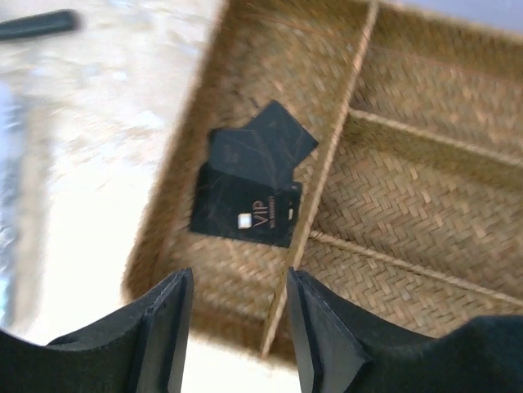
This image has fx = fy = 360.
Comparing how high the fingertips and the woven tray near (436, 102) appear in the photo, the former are lower.
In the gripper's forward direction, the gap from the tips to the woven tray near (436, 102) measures 7.3 in.
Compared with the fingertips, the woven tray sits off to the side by 6.5 in to the right.
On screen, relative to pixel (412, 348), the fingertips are higher.
